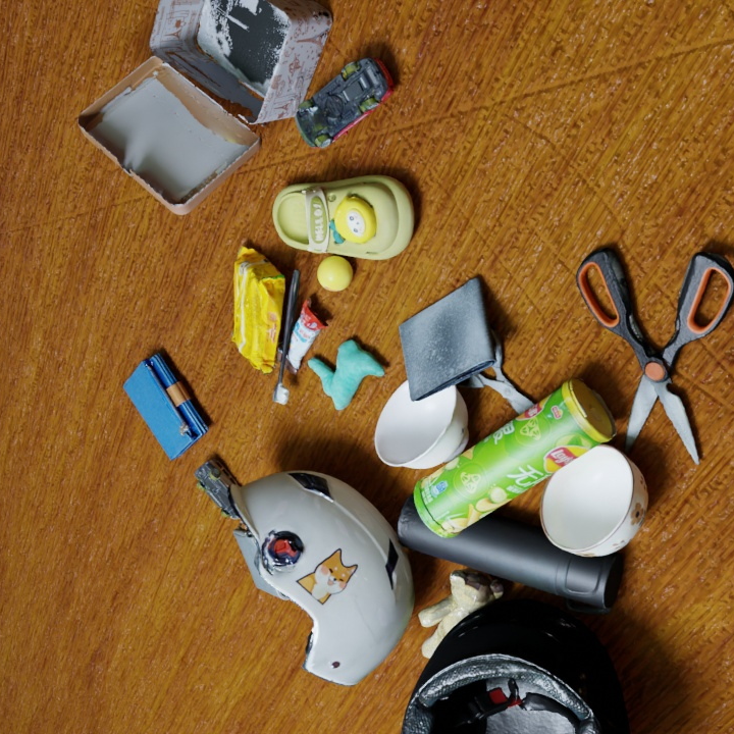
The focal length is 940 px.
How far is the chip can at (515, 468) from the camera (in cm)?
96.5
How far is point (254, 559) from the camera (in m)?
1.244
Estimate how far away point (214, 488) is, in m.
1.278
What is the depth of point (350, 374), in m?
1.096
